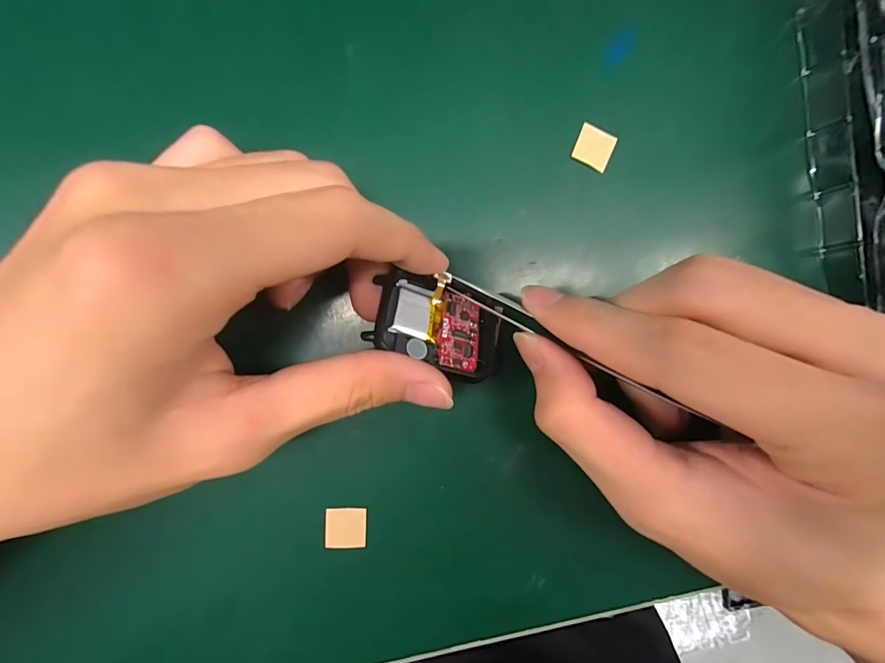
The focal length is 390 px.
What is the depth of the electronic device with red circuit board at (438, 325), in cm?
13.8
